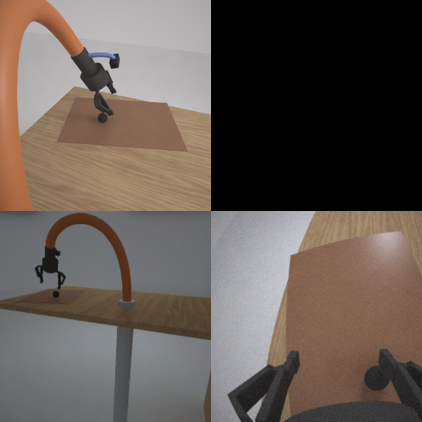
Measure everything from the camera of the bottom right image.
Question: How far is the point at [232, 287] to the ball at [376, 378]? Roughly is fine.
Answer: 228 cm

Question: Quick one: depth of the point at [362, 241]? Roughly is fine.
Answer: 28 cm

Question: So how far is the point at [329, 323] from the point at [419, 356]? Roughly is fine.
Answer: 17 cm

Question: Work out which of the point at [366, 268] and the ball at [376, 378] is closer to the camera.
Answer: the ball at [376, 378]

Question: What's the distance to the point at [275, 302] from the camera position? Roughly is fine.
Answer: 144 cm

